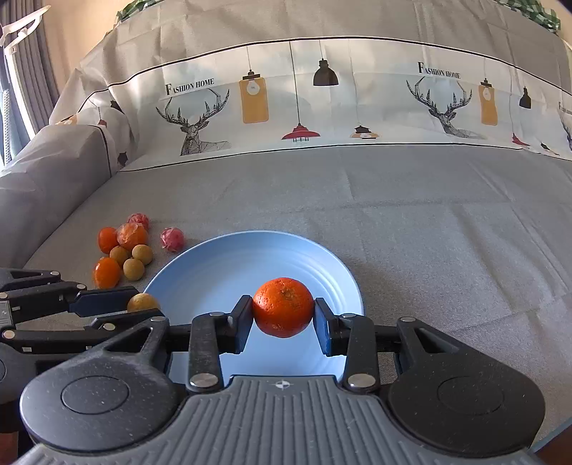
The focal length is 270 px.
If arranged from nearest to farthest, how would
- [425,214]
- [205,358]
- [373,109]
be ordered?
[205,358] → [425,214] → [373,109]

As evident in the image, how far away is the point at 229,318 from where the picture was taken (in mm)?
102

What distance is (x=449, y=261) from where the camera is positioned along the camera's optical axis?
24.8cm

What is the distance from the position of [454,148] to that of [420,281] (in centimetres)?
37.7

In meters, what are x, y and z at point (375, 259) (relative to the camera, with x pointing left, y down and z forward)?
(-0.096, 0.020, 0.268)

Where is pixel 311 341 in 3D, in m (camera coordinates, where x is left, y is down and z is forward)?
(-0.023, 0.082, 0.205)

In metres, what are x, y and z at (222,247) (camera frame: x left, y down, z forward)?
(0.064, 0.008, 0.278)

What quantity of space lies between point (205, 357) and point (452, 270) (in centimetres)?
26.0

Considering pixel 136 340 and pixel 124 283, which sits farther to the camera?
pixel 124 283

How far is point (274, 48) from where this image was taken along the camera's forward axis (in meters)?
0.491

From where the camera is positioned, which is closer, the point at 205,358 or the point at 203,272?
the point at 205,358

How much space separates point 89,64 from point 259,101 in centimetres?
52.5

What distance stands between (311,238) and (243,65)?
46.6 centimetres

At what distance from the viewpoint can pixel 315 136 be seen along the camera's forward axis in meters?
0.532

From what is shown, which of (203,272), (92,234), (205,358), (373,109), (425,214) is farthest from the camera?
(373,109)

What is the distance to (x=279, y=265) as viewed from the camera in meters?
0.268

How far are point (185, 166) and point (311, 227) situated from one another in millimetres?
329

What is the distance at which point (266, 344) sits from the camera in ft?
0.686

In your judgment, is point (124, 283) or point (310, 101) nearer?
point (124, 283)

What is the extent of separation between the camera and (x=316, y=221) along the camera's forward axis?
0.326m

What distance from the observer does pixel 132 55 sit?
48.5 cm

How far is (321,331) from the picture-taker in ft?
0.346

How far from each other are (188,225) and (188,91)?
40.4 cm
